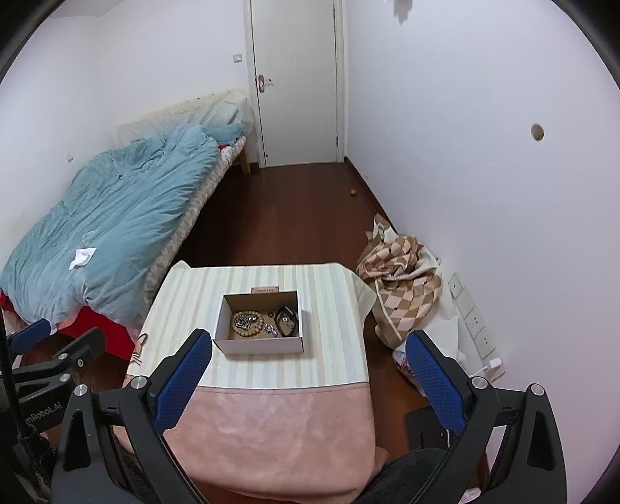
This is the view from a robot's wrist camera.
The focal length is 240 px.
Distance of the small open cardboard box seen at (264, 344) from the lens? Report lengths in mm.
458 mm
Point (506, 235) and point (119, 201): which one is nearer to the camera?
Point (506, 235)
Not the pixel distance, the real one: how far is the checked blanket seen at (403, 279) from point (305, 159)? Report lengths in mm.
2024 mm
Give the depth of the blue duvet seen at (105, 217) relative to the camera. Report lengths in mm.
798 mm
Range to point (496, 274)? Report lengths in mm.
580 mm
